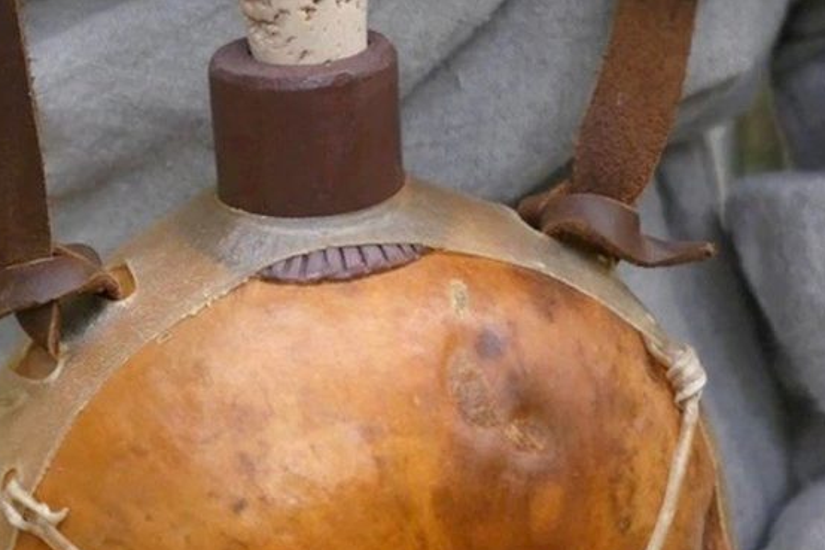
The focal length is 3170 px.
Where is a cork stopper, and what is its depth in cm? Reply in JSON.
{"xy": [306, 11], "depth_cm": 57.4}
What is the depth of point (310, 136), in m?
0.581
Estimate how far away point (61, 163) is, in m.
0.639
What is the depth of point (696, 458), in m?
0.610
